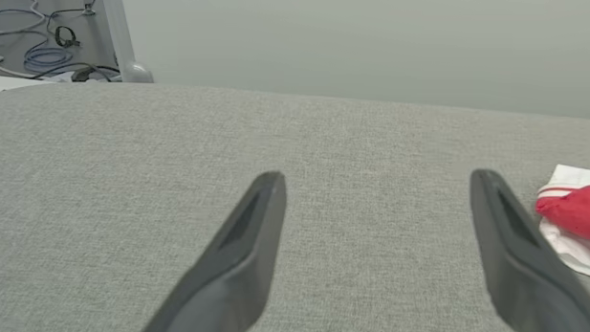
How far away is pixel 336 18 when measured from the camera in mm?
605

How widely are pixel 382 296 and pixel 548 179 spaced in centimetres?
16.4

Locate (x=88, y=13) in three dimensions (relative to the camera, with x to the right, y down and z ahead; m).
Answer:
(-0.647, -0.482, 1.552)

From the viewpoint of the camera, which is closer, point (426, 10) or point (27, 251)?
point (27, 251)

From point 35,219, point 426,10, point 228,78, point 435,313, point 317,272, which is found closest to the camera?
point 435,313

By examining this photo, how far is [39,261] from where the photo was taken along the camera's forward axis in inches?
10.61

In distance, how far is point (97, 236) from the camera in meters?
0.28

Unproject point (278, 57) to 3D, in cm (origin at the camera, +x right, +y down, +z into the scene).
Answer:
(-2.2, -15.2, 66.2)

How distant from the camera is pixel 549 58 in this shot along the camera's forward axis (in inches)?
22.16

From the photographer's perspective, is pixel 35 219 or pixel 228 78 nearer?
pixel 35 219

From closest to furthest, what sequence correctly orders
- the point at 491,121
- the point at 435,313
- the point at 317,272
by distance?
1. the point at 435,313
2. the point at 317,272
3. the point at 491,121

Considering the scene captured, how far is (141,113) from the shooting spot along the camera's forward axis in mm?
402

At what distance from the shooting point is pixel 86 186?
12.61 inches

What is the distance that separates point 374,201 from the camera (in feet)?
0.97

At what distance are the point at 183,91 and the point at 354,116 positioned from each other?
163 mm

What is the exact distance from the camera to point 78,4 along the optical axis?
1.62 metres

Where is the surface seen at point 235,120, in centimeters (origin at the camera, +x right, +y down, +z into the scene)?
(-4.7, -3.8, 38.8)

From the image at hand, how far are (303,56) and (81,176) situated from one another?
389mm

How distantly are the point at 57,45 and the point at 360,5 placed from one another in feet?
3.47

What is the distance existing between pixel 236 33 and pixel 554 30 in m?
0.42

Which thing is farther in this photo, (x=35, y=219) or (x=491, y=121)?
(x=491, y=121)

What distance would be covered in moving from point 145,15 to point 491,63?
1.571 ft

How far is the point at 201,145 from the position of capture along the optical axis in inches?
13.91
